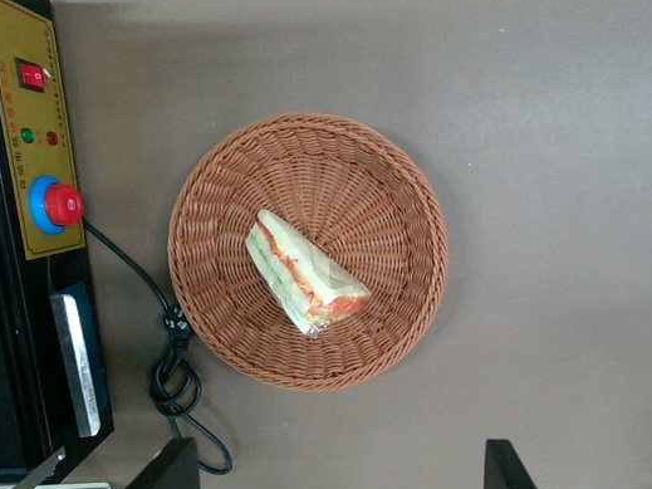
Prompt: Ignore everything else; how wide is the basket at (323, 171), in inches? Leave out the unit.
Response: 11.3

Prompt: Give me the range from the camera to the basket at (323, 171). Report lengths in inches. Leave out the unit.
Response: 20.8

